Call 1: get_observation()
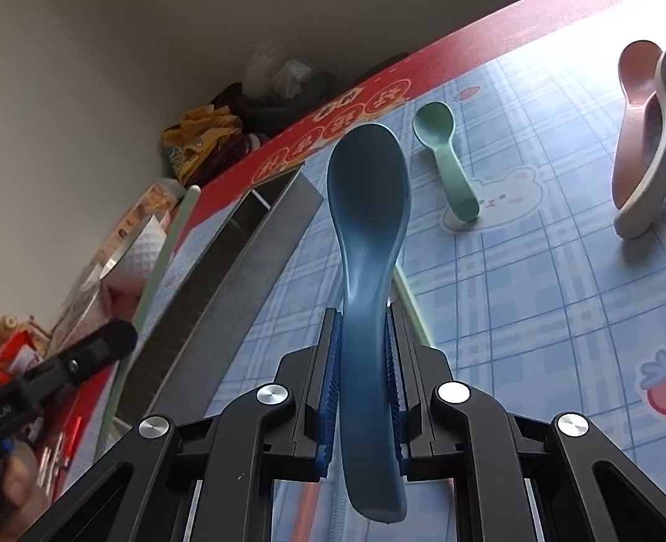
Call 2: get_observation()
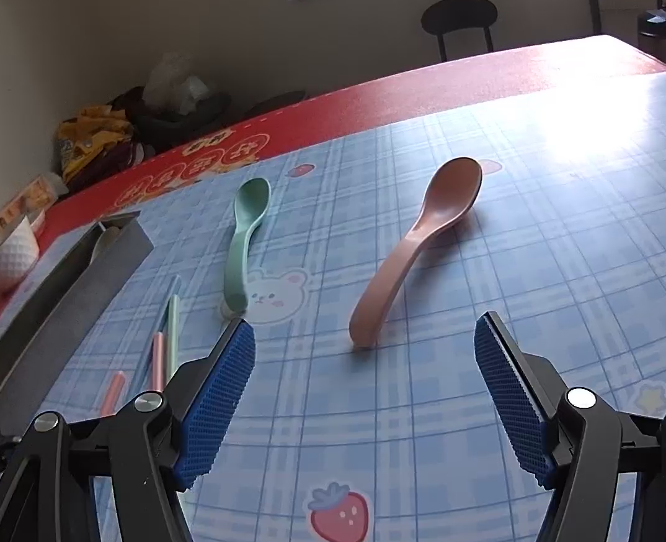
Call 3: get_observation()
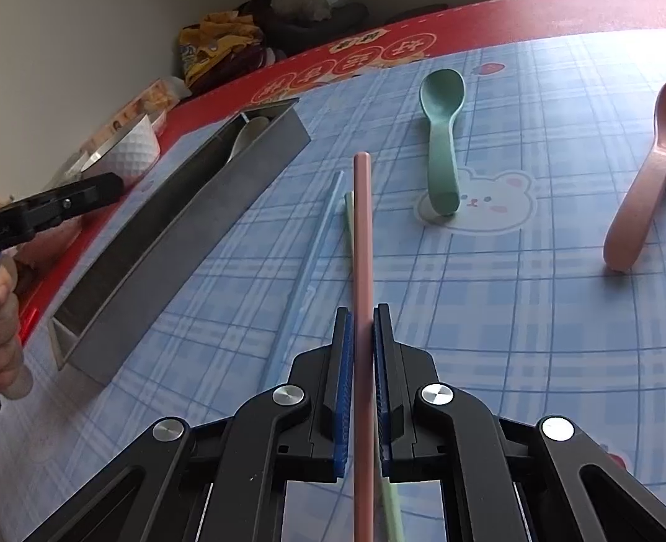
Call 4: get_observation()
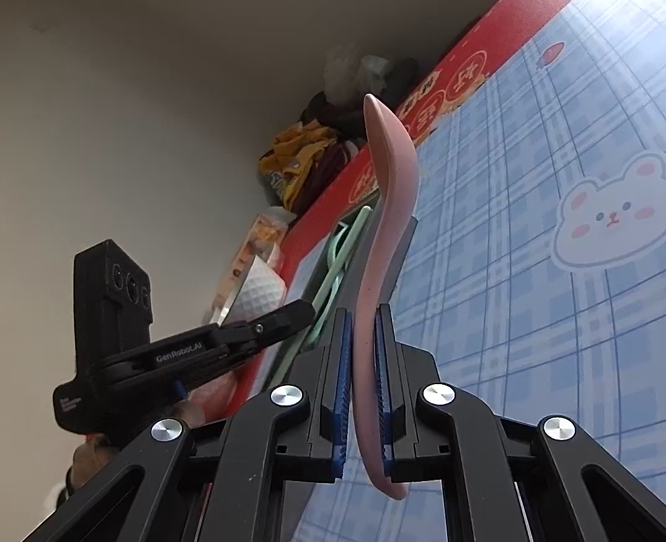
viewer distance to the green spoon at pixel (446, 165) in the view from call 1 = 9.0 in
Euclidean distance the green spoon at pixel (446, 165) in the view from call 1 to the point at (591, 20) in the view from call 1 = 10.2 in
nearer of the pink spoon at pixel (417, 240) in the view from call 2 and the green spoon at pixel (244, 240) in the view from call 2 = The pink spoon
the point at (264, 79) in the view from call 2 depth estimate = 47.3 in
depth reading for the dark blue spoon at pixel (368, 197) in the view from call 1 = 5.7 in
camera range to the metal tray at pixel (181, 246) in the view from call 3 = 10.2 in
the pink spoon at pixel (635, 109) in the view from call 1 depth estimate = 5.6 in
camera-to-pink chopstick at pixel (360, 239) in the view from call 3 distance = 5.9 in
